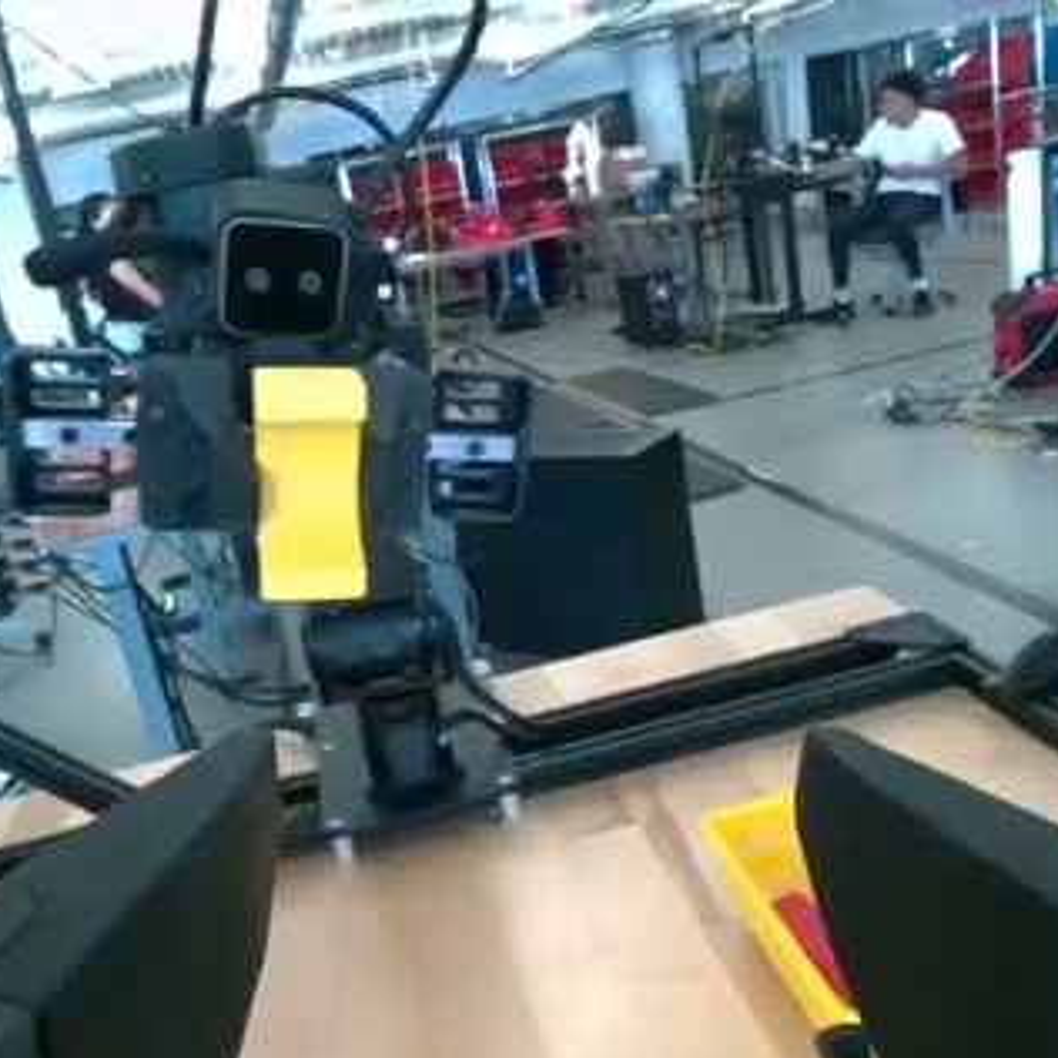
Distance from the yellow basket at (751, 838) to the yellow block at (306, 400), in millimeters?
Roughly 335 mm.
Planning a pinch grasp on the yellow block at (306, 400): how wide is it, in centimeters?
2.8 cm or so.
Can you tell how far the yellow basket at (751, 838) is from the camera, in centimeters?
It's 53.1 cm away.
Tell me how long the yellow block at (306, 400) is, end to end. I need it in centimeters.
That's around 7.0 cm.
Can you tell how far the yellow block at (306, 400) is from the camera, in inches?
12.6 in, roughly.
